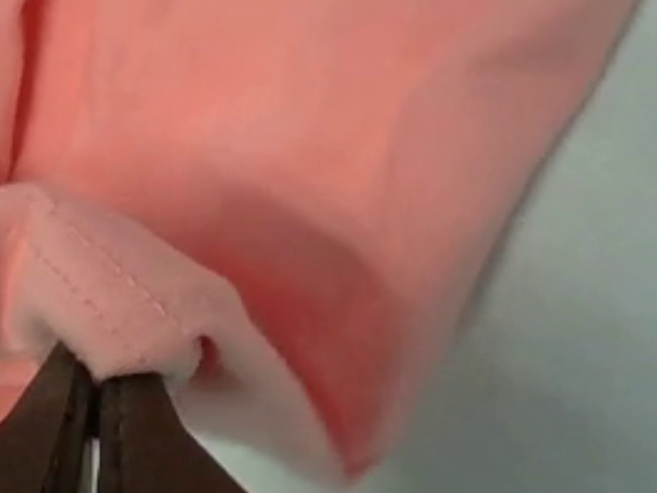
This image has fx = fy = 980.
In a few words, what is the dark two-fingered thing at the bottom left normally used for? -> Gripping and holding objects
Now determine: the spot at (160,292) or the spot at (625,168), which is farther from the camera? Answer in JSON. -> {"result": "spot at (625,168)"}
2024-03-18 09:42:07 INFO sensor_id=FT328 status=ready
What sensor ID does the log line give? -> The sensor ID is FT328.
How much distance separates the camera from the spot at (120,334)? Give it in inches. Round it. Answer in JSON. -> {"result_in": 5}
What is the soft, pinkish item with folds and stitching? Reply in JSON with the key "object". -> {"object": "cloth"}
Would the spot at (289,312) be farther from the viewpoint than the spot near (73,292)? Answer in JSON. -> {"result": true}
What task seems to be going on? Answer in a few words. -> Handling or folding fabric
